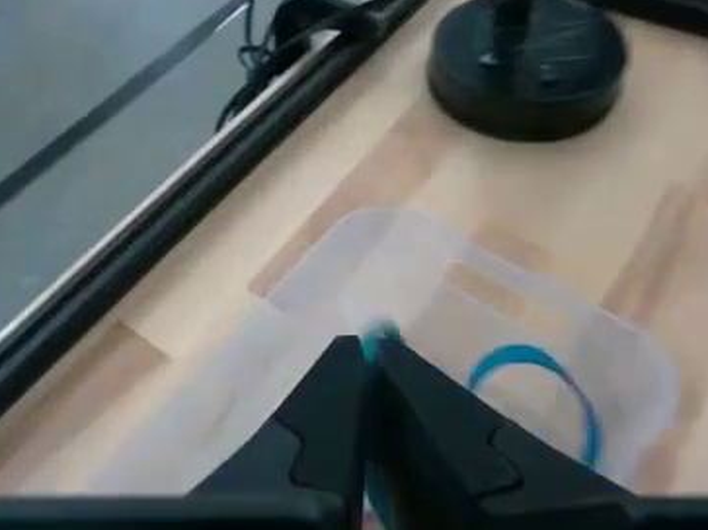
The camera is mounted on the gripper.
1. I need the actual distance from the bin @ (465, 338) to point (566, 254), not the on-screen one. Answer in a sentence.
The bin @ (465, 338) and point (566, 254) sit about 3.1 in from each other.
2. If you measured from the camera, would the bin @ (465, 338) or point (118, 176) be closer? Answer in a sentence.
Between the bin @ (465, 338) and point (118, 176), the one that comes first in depth is the bin @ (465, 338).
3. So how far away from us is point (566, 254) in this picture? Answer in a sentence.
Seen from the camera, point (566, 254) lies at a depth of 13.7 in.
